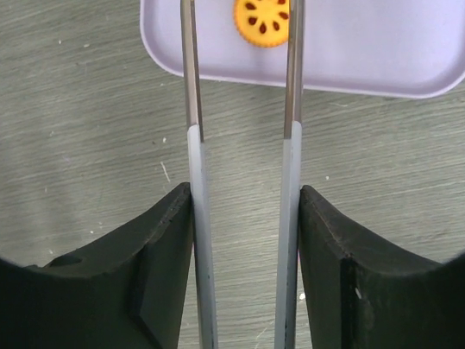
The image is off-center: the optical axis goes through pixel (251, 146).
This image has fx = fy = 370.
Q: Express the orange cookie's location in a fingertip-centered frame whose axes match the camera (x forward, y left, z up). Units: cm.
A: (9.6, -1.1, 10.6)
